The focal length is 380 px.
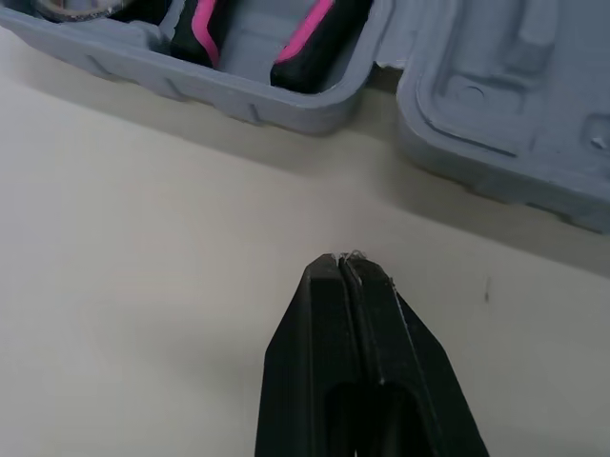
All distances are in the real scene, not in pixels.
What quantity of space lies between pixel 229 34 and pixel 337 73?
0.124 feet

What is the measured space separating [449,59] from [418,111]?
2.1 cm

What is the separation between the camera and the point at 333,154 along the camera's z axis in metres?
0.111

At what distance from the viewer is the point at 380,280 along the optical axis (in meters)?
0.084

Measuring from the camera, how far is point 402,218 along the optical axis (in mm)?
106

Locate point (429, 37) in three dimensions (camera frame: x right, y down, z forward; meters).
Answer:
(0.033, -0.052, 0.101)

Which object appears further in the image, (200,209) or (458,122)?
(200,209)

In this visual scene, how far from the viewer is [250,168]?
0.370ft

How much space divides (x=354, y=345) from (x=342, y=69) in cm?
8.3

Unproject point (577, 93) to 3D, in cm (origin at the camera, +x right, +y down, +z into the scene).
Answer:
(7.3, -3.7, 10.1)

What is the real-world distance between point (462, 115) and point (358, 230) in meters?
0.040

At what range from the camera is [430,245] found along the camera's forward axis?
0.105 meters

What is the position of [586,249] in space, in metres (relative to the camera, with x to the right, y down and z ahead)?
(0.076, 0.006, 0.101)

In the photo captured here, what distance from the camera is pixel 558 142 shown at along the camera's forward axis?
0.318 ft

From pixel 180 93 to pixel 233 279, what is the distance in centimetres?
6.0

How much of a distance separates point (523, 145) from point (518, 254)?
31 millimetres

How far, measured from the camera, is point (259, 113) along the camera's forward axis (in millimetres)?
109

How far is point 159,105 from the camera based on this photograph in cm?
11.9

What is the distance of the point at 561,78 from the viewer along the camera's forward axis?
0.101 meters
